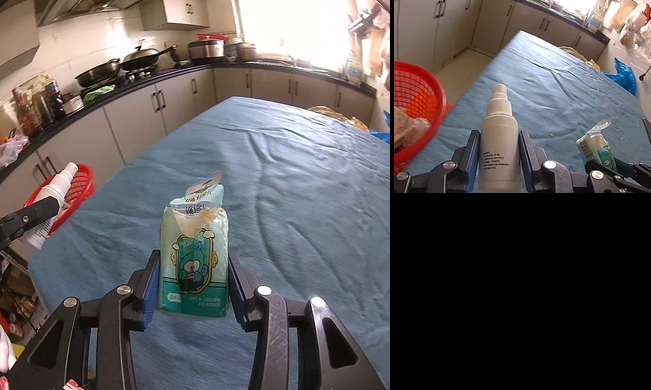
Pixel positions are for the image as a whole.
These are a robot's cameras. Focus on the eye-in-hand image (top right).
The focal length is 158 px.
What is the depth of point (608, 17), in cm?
137.9
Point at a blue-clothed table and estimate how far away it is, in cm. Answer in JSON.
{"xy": [552, 82], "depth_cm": 38.0}
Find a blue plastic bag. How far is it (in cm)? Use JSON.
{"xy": [623, 74], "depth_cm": 85.4}
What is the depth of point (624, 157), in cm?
25.7
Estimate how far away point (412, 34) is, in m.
0.794
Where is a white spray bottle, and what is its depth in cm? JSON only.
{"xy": [499, 146], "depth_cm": 10.1}
